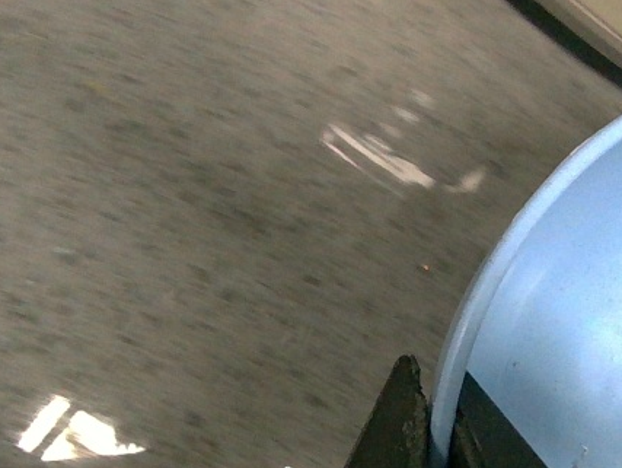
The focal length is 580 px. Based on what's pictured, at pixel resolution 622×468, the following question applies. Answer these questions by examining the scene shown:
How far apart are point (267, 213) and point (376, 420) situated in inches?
3.58

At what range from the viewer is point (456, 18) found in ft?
0.610

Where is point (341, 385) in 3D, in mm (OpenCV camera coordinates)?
(8, 42, 157)

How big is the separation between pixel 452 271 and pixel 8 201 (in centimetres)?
11.9

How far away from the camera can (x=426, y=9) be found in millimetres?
184

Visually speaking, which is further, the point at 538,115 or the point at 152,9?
the point at 538,115

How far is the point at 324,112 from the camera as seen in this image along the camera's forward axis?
0.171 metres

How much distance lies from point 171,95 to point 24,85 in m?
0.035

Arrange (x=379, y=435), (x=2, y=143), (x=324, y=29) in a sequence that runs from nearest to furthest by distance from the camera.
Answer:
(x=379, y=435)
(x=2, y=143)
(x=324, y=29)

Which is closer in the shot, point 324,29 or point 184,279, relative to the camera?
point 184,279

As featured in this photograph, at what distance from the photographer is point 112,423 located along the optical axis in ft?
0.474

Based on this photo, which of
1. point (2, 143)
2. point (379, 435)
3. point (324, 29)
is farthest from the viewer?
point (324, 29)

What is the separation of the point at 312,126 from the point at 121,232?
0.195ft

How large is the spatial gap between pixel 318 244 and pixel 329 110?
4.0 cm

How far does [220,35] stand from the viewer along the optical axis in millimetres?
168

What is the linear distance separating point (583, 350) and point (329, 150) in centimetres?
8.7

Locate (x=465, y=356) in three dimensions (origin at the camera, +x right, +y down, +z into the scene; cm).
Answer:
(2.1, 1.7, 7.8)

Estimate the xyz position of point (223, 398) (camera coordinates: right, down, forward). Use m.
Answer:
(-0.022, 0.043, 0.151)

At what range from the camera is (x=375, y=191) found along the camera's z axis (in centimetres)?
17.0

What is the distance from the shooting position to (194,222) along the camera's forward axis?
157 mm

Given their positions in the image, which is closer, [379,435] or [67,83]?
[379,435]

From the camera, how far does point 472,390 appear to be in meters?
0.084

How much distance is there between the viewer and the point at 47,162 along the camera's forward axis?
152 millimetres
